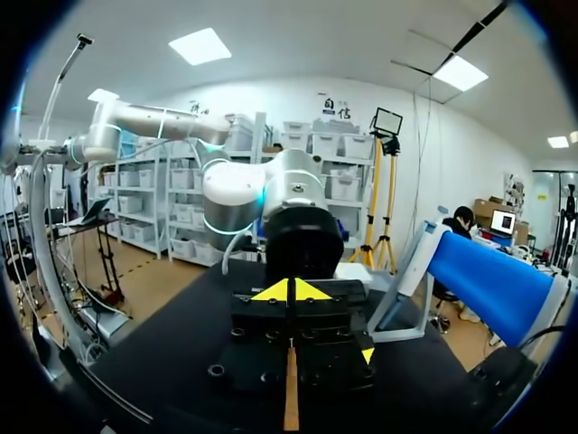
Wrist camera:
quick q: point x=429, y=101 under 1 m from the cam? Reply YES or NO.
NO
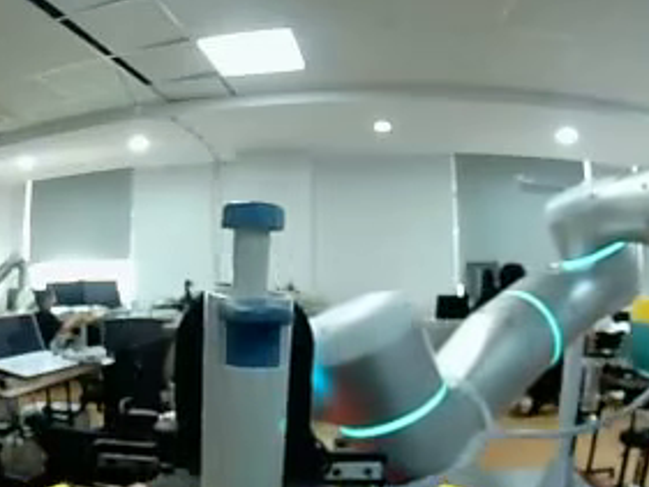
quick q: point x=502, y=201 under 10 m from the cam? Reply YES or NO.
YES
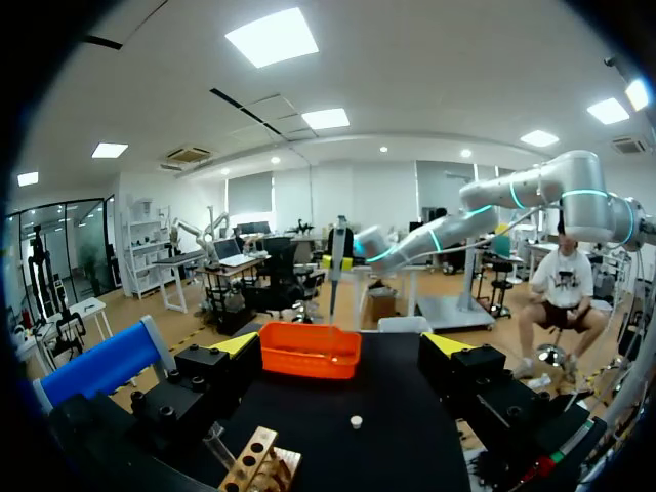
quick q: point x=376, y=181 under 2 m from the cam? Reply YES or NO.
NO
